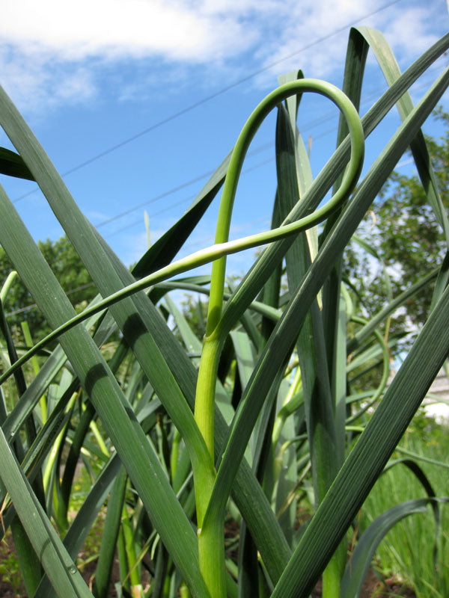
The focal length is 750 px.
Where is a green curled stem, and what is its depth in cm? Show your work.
Pixel: (237, 168)
Edges: (206, 334), (336, 87)
Span in the image = sqrt((336 - 206)**2 + (334 - 87)**2) = 279 px
Physical span ~ 17.0 cm
Distance = focal length * physical span / span in the image = 750 * 17.0 / 279 = 45.7 cm
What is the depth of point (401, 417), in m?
0.449
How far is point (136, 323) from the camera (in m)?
0.484
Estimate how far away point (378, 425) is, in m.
0.451
